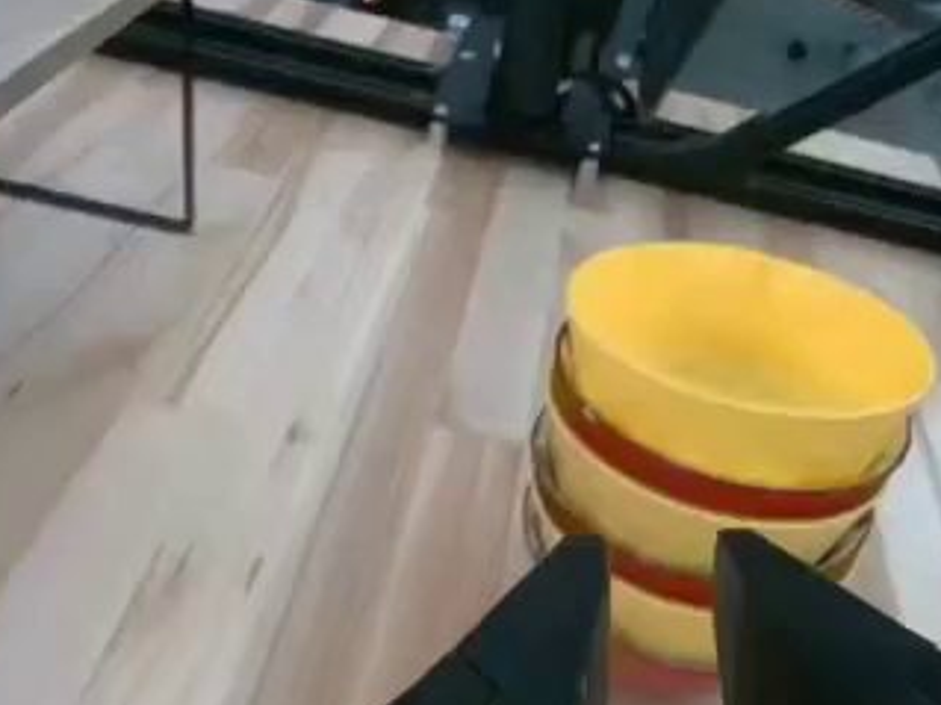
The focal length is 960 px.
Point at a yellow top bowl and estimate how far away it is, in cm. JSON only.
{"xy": [747, 361], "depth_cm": 33.3}
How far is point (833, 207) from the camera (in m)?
0.69
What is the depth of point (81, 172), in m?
0.54
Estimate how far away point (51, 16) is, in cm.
35.4
